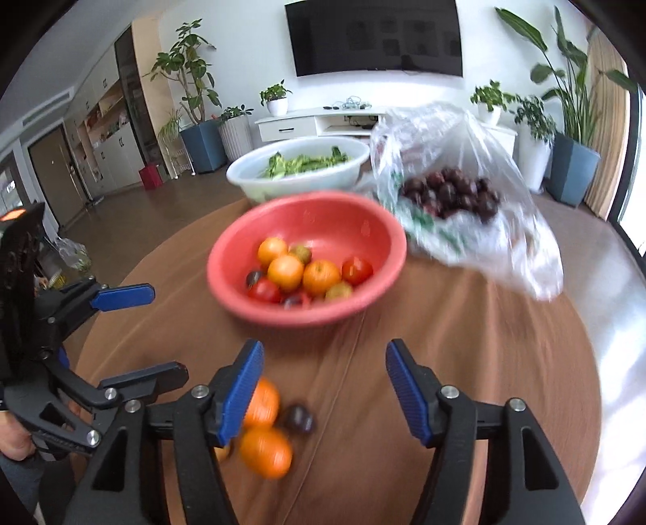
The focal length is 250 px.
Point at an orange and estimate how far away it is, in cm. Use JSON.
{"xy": [321, 276], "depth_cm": 23.8}
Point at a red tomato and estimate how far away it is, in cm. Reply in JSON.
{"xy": [355, 270], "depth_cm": 23.7}
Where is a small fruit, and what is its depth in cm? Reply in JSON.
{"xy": [263, 407], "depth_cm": 15.2}
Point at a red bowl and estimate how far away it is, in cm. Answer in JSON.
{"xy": [339, 225], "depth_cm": 30.2}
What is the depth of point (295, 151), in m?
0.449
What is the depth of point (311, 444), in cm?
15.4
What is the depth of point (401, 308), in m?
0.233
